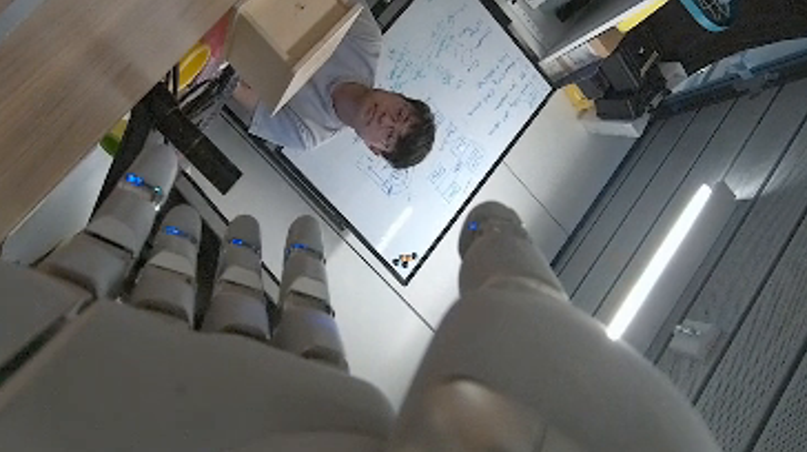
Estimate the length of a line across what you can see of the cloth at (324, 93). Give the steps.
Actual size ≈ 41.0 cm
Endpoints: (273, 142), (380, 42)
Apparent size = √((380 - 273)² + (142 - 42)²) = 146 px
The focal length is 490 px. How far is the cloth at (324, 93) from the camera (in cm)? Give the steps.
Distance = focal length · actual size / apparent size = 490 · 41.0 / 146 = 137.6 cm
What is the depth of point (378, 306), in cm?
237.4
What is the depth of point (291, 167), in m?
2.05
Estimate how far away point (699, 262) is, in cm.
187.8
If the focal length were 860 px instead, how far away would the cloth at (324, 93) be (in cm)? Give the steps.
Distance = focal length · actual size / apparent size = 860 · 41.0 / 146 = 241.5 cm
